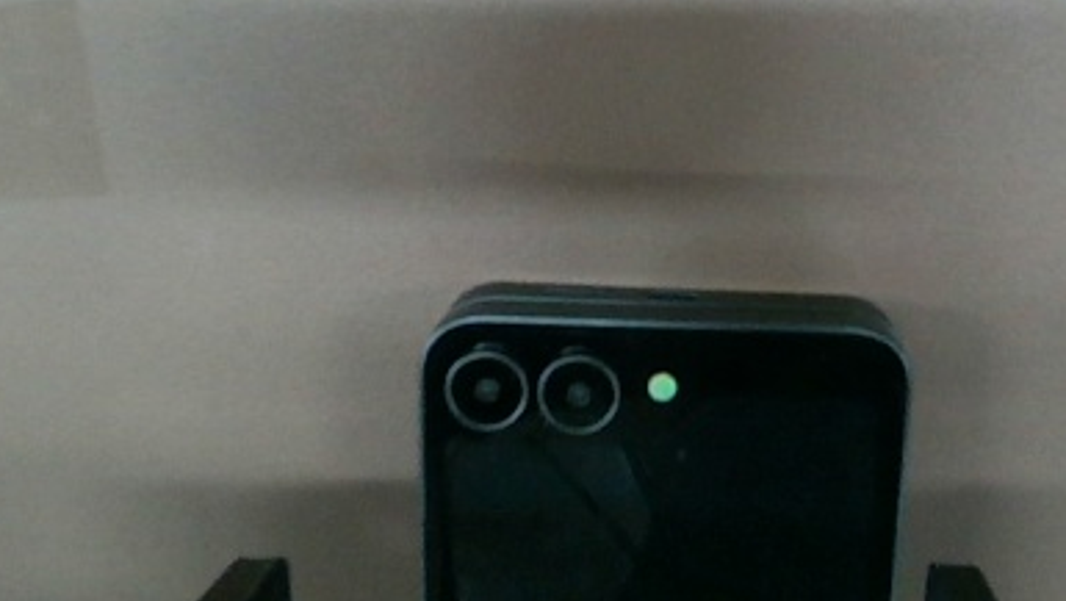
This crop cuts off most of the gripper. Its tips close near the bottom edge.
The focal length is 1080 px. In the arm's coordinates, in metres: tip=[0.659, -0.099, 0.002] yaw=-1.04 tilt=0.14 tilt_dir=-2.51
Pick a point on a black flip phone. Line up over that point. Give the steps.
Black flip phone: pixel (665, 472)
Where the gripper would land: (611, 586)
Offset right in the picture ≈ 0.010 m
Offset up in the picture ≈ 0.022 m
Picture right, in the arm's axes = (cos(yaw), sin(yaw)) = (cos(-1.04), sin(-1.04)) = (0.506, -0.862)
Picture up, in the arm's axes = (-sin(yaw), cos(yaw)) = (0.862, 0.506)
Move = offset right × picture right + offset up × picture up = 0.010 × (0.506, -0.862) + 0.022 × (0.862, 0.506) = (0.024, 0.003) m
Target = tip + move = (0.659, -0.099) + (0.024, 0.003) = (0.683, -0.096) m
Distance to move = √(0.024² + 0.003²) = 0.024 m
Lined up before the move (within 0.02 m)? 0.024 ≥ 0.02, so no
